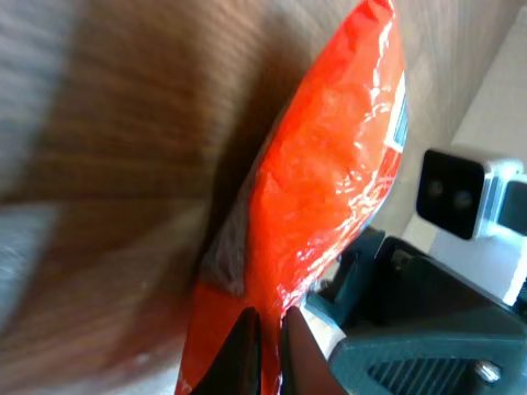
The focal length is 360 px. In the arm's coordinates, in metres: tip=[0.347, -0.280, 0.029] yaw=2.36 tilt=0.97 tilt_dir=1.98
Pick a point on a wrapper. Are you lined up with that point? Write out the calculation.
Wrapper: at (314, 190)
Where the gripper would land if lowered vertically: (163, 248)
Offset right in the image ≈ 0.026 m
Offset up in the image ≈ 0.026 m
Image right, in the arm's axes = (cos(yaw), sin(yaw)) = (cos(2.36), sin(2.36)) = (-0.710, 0.704)
Image up, in the arm's axes = (-sin(yaw), cos(yaw)) = (-0.704, -0.710)
Move = offset right · image right + offset up · image up = 0.026 · (-0.710, 0.704) + 0.026 · (-0.704, -0.710) = (-0.037, 0.000) m
Goal = tip + move = (0.347, -0.280) + (-0.037, 0.000) = (0.310, -0.280) m
Distance to move = √((-0.037)² + 0.000²) = 0.037 m
Lined up (within 0.02 m)? 0.037 ≥ 0.02, so no
